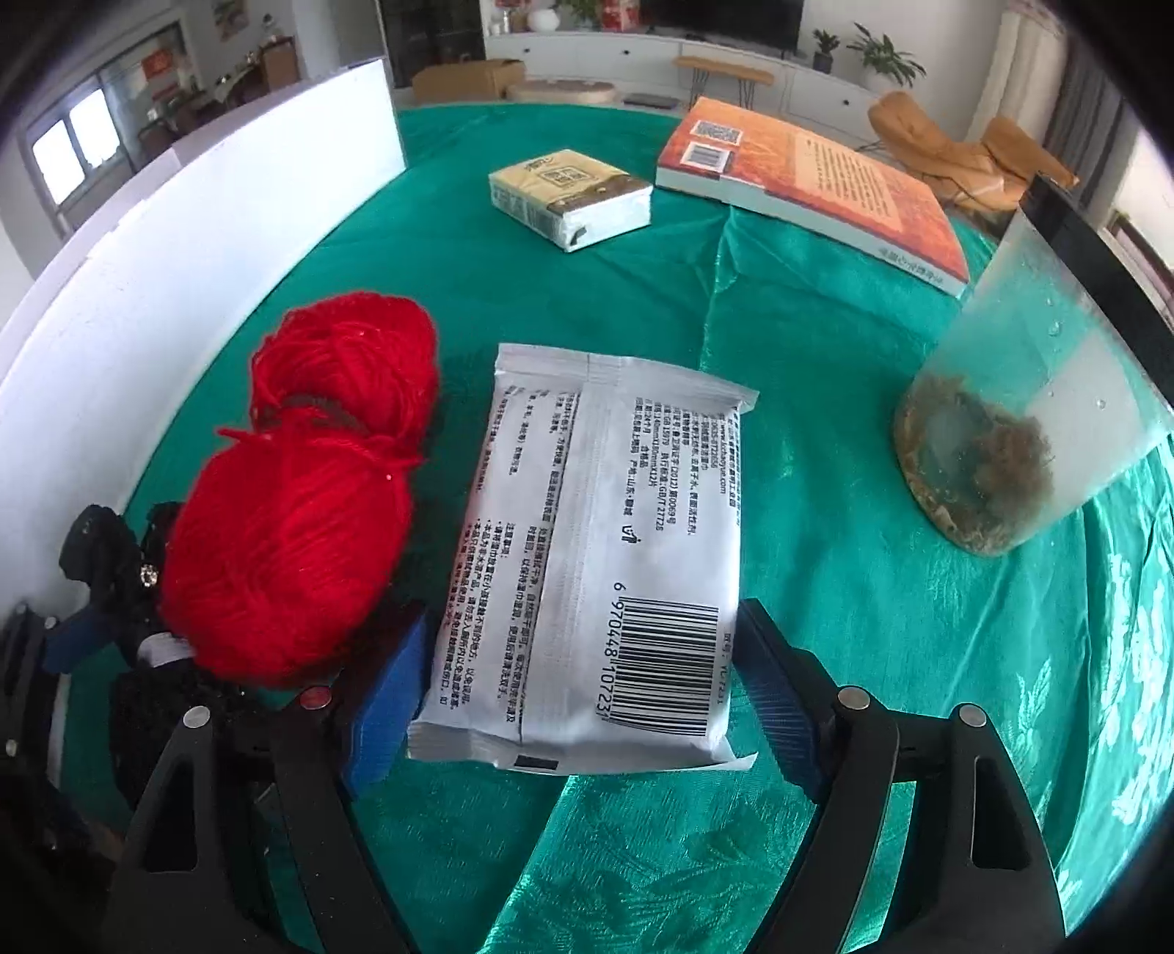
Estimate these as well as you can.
From the middle of the image, which direction, right or left, should a sideways sweep go so that it reaches the border having never met the red yarn ball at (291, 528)?

right

With col = int(2 * x / width), which index would the red yarn ball get, column 0 or column 1?

column 0

First claim: the red yarn ball is nearer the camera than the orange book. Second claim: the orange book is nearer the camera than the red yarn ball. Which is true, the first claim or the second claim?

the first claim

